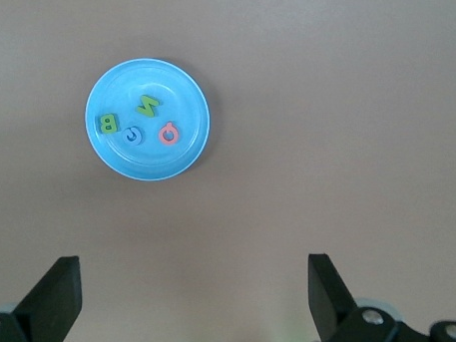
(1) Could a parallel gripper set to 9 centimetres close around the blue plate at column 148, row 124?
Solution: No.
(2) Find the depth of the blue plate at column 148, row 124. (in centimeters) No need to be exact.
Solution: About 63 centimetres from the camera.
